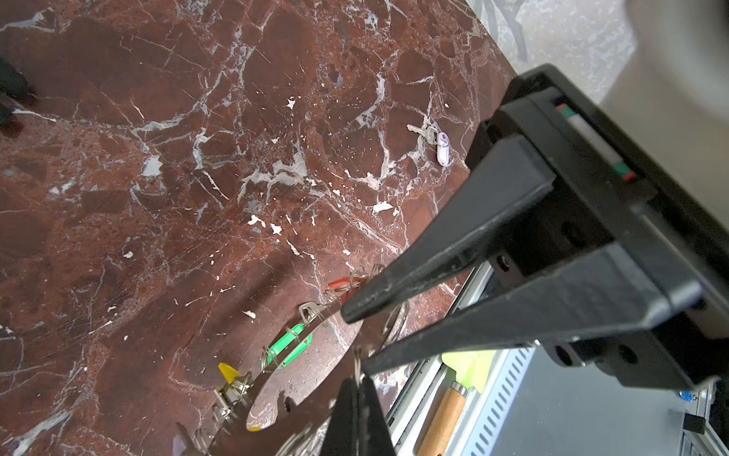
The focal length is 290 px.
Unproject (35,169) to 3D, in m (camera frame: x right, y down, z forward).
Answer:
(-0.270, -0.044, 0.229)

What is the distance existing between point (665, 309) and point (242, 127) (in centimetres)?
33.5

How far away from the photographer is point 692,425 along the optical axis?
539 millimetres

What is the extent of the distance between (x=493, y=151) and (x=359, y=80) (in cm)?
33.7

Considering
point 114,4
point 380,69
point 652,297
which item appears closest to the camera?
point 652,297

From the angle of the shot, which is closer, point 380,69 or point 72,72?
point 72,72

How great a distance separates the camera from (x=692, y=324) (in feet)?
0.262

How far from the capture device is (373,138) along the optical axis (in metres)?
0.377

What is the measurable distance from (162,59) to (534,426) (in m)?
0.611

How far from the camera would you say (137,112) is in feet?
0.879

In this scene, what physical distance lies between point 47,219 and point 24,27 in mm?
162

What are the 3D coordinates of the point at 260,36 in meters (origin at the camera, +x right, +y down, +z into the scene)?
(-0.123, -0.210, 0.337)

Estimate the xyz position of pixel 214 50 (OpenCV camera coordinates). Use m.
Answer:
(-0.164, -0.181, 0.311)

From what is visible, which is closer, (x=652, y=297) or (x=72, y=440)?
(x=652, y=297)

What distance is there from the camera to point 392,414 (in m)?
0.318

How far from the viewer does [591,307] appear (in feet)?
0.245

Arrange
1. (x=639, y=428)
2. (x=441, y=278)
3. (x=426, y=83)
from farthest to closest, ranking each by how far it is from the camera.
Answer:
1. (x=639, y=428)
2. (x=426, y=83)
3. (x=441, y=278)

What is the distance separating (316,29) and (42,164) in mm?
314

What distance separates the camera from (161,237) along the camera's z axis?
25.6 cm

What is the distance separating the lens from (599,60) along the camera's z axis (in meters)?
0.510

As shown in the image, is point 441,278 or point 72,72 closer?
point 441,278

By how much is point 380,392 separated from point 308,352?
3.70 inches

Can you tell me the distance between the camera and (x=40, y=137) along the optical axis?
9.22 inches
